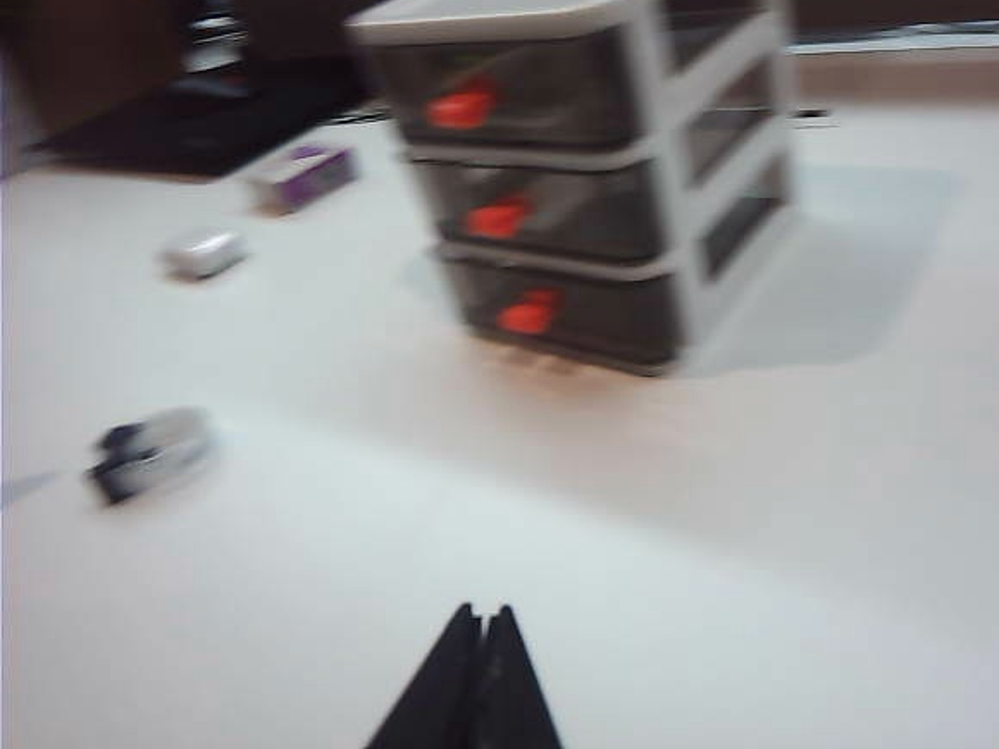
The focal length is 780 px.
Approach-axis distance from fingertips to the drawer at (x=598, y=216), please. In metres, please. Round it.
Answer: Estimated 0.23m.
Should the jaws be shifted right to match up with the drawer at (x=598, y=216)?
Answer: yes
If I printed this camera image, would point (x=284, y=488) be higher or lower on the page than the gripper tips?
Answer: Point (x=284, y=488) is higher in the camera image.
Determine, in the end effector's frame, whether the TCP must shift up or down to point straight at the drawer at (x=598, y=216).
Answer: The gripper should go down.
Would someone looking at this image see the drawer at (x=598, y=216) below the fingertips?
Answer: No.
